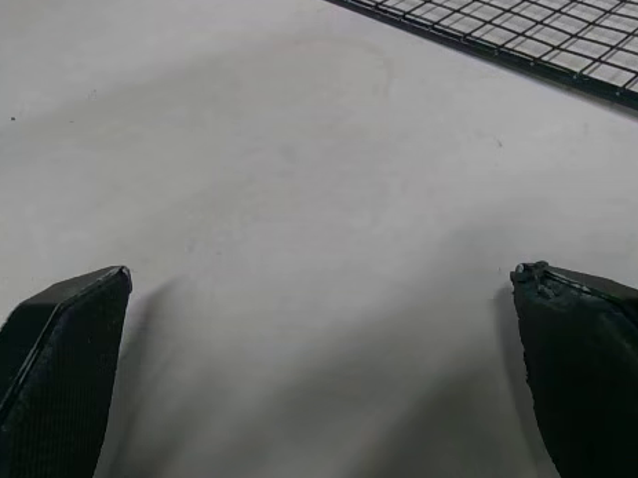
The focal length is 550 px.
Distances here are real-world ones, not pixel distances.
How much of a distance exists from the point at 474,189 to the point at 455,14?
0.092 meters

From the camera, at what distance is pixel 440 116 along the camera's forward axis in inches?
6.06

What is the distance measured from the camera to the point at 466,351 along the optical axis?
10.4 centimetres

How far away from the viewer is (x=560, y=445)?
0.086 meters

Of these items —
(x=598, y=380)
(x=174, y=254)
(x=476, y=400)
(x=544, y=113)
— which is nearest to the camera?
(x=598, y=380)

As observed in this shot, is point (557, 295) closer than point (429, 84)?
Yes

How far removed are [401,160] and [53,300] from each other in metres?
0.094

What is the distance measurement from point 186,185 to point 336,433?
7.3 cm

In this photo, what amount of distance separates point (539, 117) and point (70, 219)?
0.412 feet

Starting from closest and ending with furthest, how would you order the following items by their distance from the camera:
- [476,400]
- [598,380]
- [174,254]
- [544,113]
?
1. [598,380]
2. [476,400]
3. [174,254]
4. [544,113]

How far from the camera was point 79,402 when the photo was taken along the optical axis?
0.073 metres

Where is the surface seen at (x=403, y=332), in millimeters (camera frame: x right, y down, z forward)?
(16, 18, 107)

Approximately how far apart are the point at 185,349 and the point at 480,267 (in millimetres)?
63

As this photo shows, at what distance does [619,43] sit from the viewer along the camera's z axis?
6.98 inches

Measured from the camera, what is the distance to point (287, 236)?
124 millimetres

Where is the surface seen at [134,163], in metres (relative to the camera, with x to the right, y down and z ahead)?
(-0.050, -0.020, 0.142)

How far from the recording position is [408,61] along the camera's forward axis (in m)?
0.173

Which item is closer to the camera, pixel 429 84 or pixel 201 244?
pixel 201 244

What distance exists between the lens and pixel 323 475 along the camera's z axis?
8.8 centimetres

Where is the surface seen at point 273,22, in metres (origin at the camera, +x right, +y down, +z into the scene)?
(-0.016, -0.078, 0.194)

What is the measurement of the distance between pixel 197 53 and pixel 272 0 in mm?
46

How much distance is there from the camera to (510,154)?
0.465ft

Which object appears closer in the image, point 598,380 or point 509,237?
point 598,380
